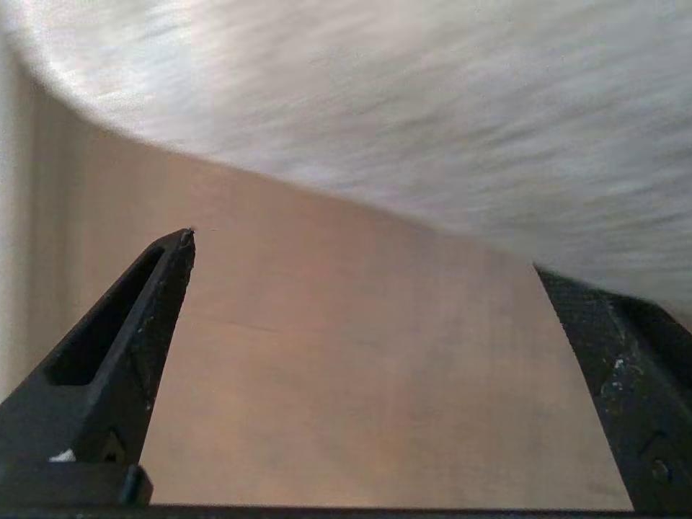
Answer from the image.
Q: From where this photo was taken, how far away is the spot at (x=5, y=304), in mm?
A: It's 503 mm away.
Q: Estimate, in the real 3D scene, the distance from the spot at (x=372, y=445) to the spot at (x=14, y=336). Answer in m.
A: Somewhere around 0.463 m.
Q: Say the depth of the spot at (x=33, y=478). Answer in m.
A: Its depth is about 0.056 m.
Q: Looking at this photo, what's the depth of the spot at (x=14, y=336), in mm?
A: Roughly 507 mm.
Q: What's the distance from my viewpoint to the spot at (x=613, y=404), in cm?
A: Looks like 8.9 cm.
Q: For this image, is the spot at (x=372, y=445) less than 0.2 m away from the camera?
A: no
